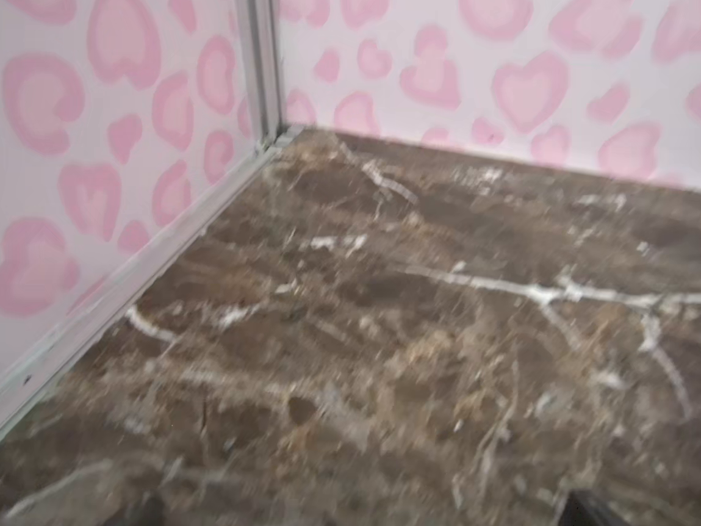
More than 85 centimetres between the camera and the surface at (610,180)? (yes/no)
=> no
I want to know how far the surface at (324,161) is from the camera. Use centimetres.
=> 41.5 centimetres
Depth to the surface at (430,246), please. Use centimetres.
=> 31.1 centimetres
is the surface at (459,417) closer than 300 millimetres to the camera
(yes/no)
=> yes
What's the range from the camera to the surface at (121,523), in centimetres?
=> 7.9 centimetres
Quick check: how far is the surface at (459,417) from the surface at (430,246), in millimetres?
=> 135 millimetres
